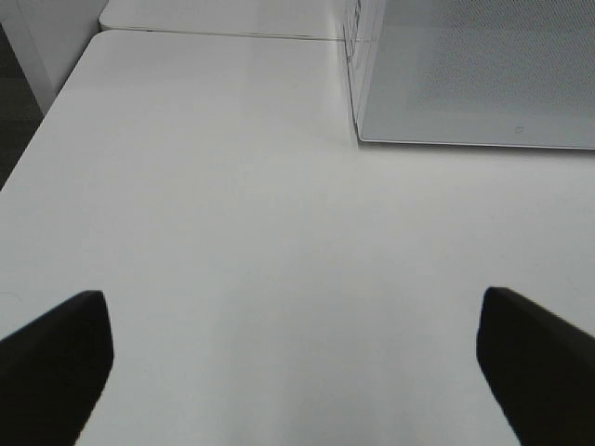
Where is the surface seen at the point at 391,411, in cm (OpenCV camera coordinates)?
(7.1, 15.3, 34.0)

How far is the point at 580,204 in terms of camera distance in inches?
18.83

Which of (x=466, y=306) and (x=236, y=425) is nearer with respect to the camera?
(x=236, y=425)

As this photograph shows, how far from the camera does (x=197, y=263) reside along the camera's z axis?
1.380ft

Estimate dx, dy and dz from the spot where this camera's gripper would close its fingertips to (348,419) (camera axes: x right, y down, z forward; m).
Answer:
(0.038, 0.125, 0.214)

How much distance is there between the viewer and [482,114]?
1.623 ft

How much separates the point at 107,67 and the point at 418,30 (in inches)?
16.64

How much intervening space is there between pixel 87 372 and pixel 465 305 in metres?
0.35

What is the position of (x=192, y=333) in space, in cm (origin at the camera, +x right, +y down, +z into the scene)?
(-8.4, 10.6, 37.6)

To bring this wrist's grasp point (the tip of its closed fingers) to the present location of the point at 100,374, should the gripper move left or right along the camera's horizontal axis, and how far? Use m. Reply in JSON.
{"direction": "left", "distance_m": 0.048}

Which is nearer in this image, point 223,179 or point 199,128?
point 223,179

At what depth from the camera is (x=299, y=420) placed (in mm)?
333

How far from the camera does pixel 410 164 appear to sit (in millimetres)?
512

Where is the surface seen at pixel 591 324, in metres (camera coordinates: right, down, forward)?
(0.249, 0.102, 0.389)

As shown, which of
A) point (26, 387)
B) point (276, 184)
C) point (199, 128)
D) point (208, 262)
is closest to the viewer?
point (26, 387)

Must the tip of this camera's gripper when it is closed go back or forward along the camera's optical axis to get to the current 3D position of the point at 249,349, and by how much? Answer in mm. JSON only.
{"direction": "forward", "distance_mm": 247}

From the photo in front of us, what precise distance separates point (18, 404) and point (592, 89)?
542 millimetres

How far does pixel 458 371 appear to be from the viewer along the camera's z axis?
361mm

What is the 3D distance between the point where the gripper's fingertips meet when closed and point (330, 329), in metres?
0.27

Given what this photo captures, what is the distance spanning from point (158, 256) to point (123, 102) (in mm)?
248

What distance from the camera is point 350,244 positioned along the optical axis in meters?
0.44

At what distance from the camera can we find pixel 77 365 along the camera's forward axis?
0.338ft

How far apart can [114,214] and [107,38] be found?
0.34m

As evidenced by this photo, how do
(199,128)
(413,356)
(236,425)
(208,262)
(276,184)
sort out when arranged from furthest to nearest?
(199,128), (276,184), (208,262), (413,356), (236,425)

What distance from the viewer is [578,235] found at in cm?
45.2

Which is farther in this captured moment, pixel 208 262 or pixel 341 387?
pixel 208 262

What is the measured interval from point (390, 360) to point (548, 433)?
284mm
